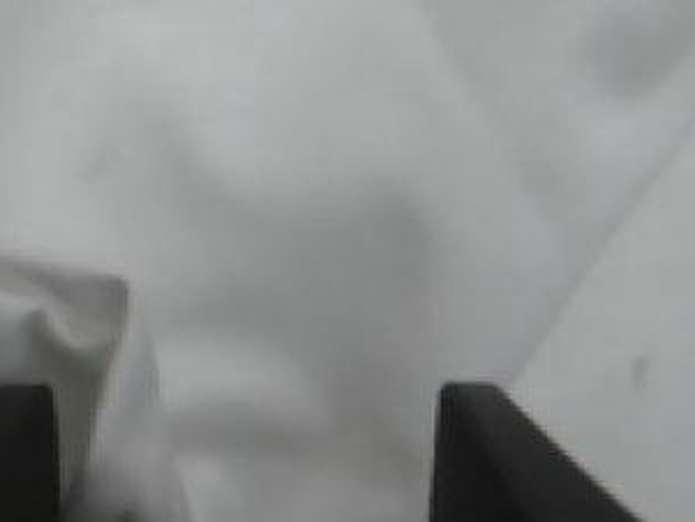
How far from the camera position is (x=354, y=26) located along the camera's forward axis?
16.5 cm

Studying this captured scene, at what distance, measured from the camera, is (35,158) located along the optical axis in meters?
0.156

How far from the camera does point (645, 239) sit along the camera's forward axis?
18.2cm

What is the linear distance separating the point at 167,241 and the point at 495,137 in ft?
0.169

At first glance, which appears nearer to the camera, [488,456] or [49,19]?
[488,456]

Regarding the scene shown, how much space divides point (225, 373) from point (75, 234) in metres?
0.030

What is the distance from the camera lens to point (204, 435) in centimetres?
16.8

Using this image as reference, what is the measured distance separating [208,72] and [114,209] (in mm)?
24

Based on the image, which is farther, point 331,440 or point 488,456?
point 331,440

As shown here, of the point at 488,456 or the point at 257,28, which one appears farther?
the point at 257,28

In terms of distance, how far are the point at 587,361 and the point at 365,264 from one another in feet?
0.131

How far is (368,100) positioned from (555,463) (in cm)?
7.8

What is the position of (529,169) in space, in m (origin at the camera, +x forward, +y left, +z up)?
(0.175, -0.027, 0.014)

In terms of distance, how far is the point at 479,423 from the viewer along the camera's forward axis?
0.354ft

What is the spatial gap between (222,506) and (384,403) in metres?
0.028

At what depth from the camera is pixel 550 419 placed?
0.603 ft

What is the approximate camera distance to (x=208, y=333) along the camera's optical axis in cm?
16.6

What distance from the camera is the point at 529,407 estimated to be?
7.19 inches

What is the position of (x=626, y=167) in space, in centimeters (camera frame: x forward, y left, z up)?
(17.9, -4.2, 1.5)

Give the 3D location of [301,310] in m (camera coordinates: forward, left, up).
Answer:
(0.169, 0.007, -0.007)

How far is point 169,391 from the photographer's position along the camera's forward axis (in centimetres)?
16.5
